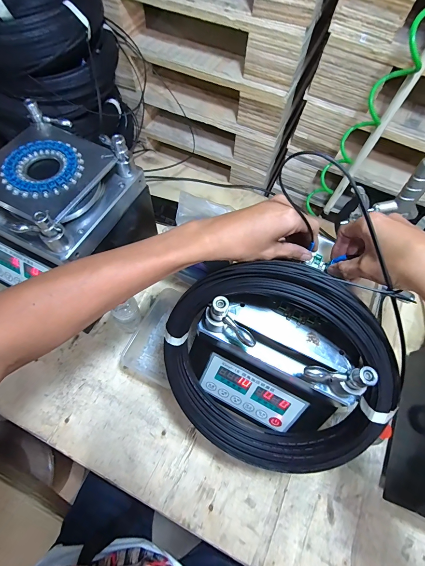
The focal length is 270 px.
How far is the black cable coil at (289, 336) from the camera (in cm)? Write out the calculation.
Edge pixels: (165, 366), (398, 366)
True span ≈ 30.3 cm
Apparent span = 398 − 165 = 233 px
Distance from the camera = focal length × true span / apparent span = 270 × 30.3 / 233 = 35.1 cm
